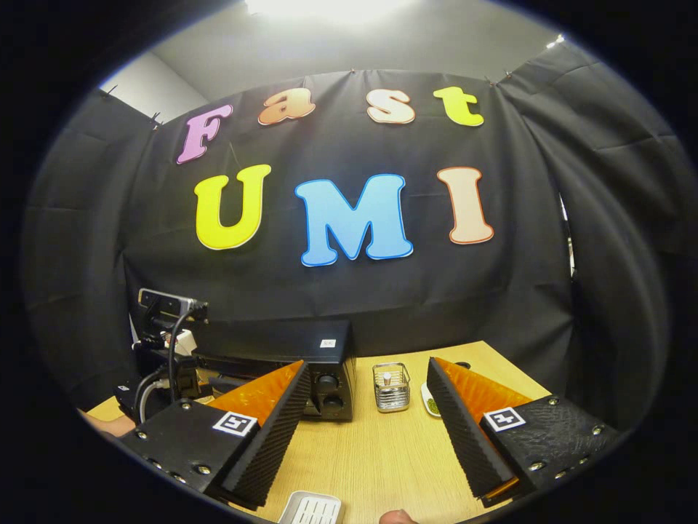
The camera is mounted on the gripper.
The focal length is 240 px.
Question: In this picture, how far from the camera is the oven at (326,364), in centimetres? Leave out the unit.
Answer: 34

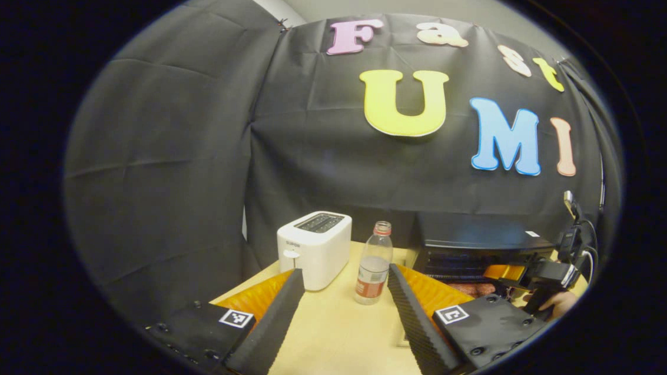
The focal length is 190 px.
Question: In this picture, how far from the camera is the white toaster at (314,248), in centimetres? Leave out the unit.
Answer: 37

